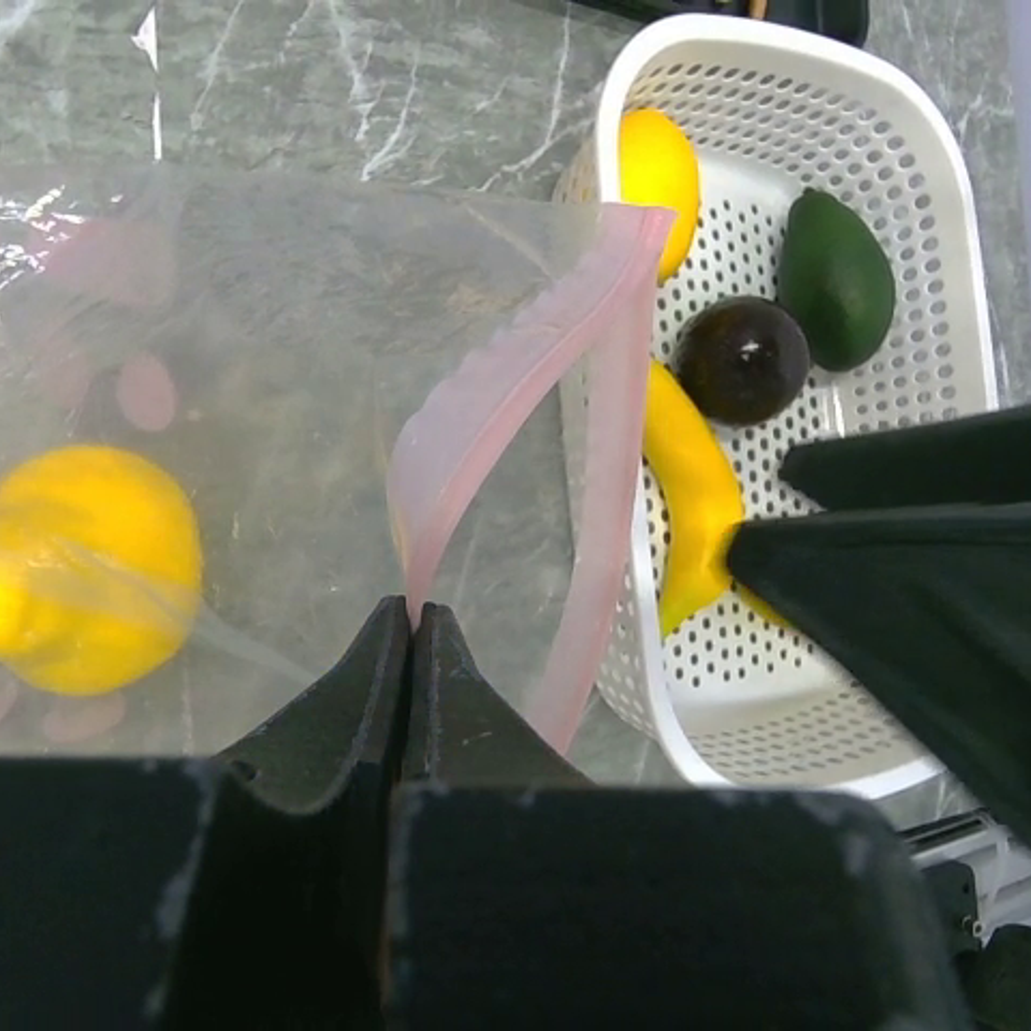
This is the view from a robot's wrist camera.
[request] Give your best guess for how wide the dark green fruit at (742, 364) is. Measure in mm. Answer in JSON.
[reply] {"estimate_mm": 61}
